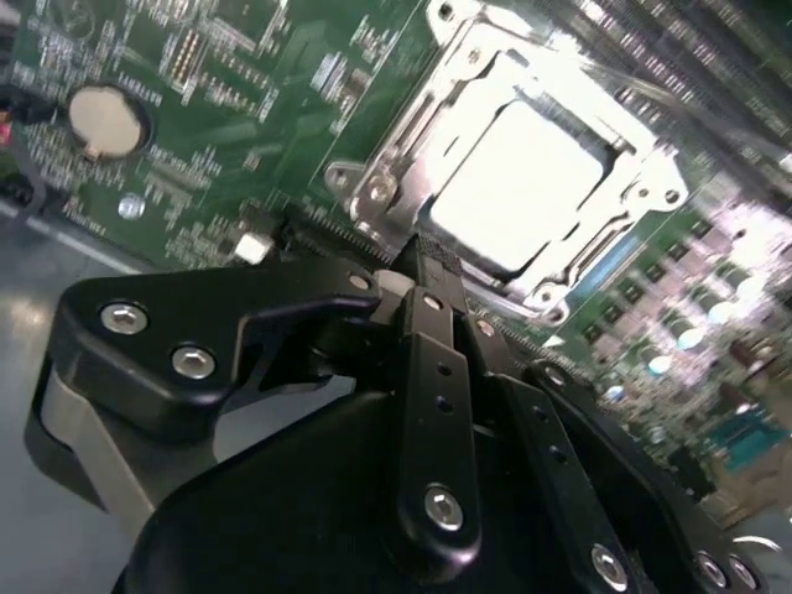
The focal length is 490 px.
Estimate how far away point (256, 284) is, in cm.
9.6
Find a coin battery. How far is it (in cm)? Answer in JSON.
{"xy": [105, 118], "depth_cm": 14.3}
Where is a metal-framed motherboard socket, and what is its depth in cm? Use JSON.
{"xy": [371, 186], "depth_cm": 15.5}
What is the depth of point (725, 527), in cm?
20.6
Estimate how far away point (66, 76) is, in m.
0.14
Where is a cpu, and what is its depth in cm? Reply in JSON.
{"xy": [520, 186], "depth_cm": 15.3}
